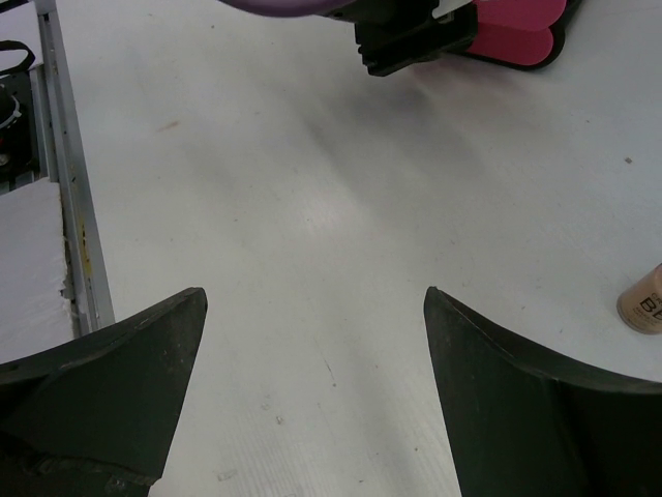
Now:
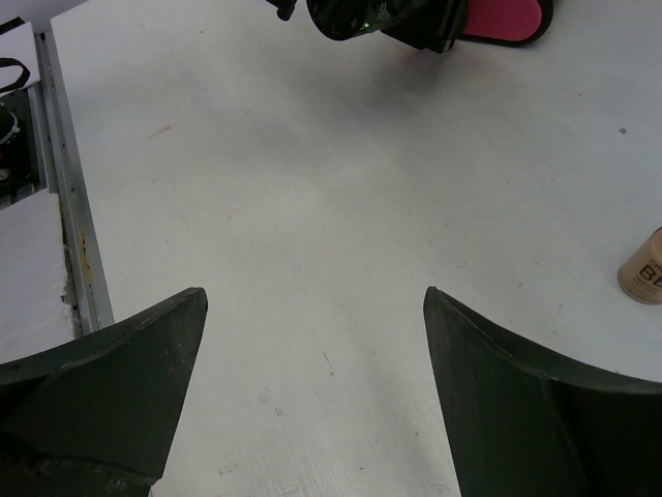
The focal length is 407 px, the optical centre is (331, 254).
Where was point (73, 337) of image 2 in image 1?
[72, 334]
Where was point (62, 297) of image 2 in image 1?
[61, 291]
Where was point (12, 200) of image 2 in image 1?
[11, 187]
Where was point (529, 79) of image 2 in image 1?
[539, 102]
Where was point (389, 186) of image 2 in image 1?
[398, 200]
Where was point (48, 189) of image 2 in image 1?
[48, 178]
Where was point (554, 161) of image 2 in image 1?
[561, 186]
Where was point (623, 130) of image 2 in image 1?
[628, 160]
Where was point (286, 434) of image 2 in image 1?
[286, 443]
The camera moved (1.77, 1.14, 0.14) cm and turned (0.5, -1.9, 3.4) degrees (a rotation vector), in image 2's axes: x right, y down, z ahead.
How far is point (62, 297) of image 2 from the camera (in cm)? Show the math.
Same point in image 1: (61, 291)
Lens distortion: small
Corrected for the turn = (61, 291) rotated by (-0.5, 1.9, -3.4) degrees = (82, 309)
Parallax in x = 82 - 62 = 20 px
Pixels from centre = 82 - 331 = -249 px
Depth = (focal length × move right - pixels from centre × move ahead) / parallax = (407 × 1.77 - (-249) × 0.14) / 20 = (720.39 - (-34.86)) / 20 = 755.25 / 20 = 37.8 cm
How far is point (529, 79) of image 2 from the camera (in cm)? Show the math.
Same point in image 1: (539, 102)
Lens distortion: small
Corrected for the turn = (539, 102) rotated by (-0.5, 1.9, -3.4) degrees = (546, 91)
Parallax in x = 546 - 529 = 17 px
Pixels from centre = 546 - 331 = 215 px
Depth = (focal length × move right - pixels from centre × move ahead) / parallax = (407 × 1.77 - 215 × 0.14) / 17 = (720.39 - 30.1) / 17 = 690.29 / 17 = 40.6 cm
